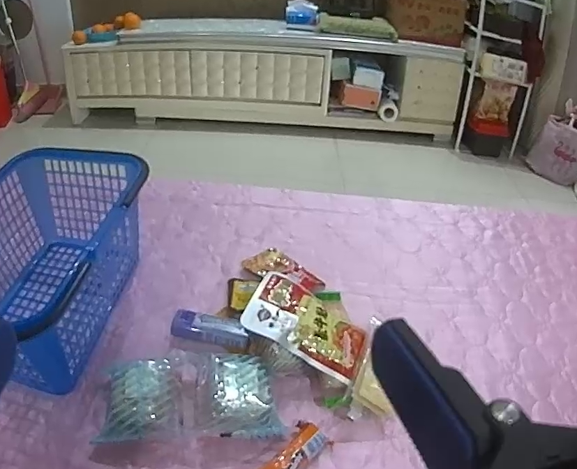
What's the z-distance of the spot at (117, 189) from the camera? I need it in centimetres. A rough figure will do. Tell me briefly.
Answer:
Depth: 45 cm.
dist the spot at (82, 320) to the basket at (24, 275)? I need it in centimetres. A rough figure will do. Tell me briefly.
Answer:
I'd say 17 cm.
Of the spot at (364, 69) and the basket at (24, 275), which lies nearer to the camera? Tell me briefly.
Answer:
That's the basket at (24, 275).
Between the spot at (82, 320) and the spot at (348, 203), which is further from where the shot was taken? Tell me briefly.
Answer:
That would be the spot at (348, 203).
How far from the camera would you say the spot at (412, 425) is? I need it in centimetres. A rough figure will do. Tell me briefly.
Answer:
9 cm.
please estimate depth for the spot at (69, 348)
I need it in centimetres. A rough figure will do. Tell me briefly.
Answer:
I'd say 31 cm.
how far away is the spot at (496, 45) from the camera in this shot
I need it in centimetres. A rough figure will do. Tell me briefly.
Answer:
Somewhere near 143 cm.
